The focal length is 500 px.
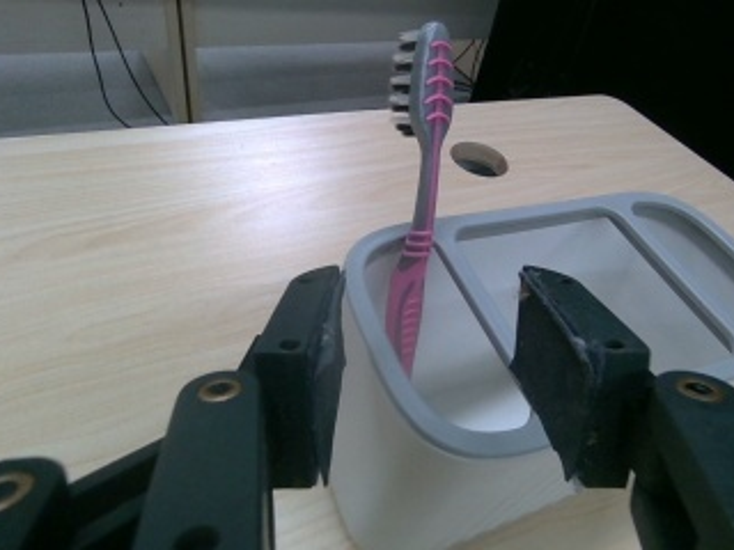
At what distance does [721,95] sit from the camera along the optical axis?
2.910 feet

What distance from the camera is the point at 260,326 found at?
0.26 metres

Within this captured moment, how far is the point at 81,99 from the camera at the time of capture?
4.509 feet

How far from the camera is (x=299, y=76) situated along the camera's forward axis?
5.705ft

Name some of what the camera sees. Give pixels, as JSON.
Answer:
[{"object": "caddy", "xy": [586, 333]}]

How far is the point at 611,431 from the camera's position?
0.237 ft

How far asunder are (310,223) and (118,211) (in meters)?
0.11

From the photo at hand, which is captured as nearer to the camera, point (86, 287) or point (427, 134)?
point (427, 134)

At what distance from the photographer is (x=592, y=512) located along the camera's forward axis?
0.719 feet

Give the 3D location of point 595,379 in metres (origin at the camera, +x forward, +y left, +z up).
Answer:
(0.071, -0.033, -0.015)

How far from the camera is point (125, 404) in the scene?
0.22 m

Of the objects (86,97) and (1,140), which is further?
(86,97)

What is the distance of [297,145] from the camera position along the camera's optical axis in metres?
0.37

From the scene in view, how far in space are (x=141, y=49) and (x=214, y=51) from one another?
49.0 centimetres

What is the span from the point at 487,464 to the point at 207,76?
1.73 meters

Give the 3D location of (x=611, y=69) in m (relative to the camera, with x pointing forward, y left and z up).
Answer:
(1.099, -0.551, 0.464)

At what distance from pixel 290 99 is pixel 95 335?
1.55m

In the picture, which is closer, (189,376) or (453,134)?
(189,376)
